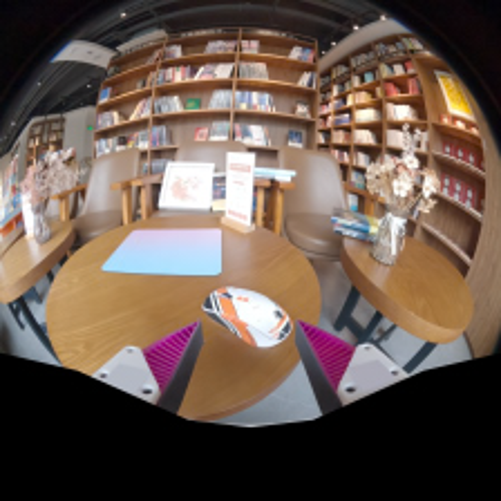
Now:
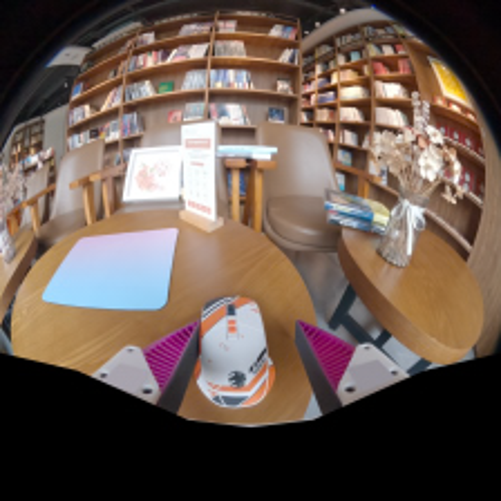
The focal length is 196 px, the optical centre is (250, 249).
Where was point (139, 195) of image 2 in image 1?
[174, 203]
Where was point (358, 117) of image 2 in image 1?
[371, 139]
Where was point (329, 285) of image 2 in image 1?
[337, 295]
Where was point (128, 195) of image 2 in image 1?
[163, 202]
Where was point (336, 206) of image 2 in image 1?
[340, 220]
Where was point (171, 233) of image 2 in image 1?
[216, 232]
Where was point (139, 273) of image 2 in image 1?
[197, 255]
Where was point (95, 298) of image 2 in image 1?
[161, 268]
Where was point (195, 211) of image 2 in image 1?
[234, 218]
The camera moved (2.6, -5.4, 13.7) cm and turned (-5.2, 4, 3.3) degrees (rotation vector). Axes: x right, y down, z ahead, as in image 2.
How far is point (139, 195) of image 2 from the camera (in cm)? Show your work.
Same point in image 1: (174, 203)
Lens distortion: too large to triangulate
Depth by eye ≈ 78.8 cm
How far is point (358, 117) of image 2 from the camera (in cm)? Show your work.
Same point in image 1: (371, 139)
Lens distortion: too large to triangulate
Depth by eye ≈ 176.8 cm
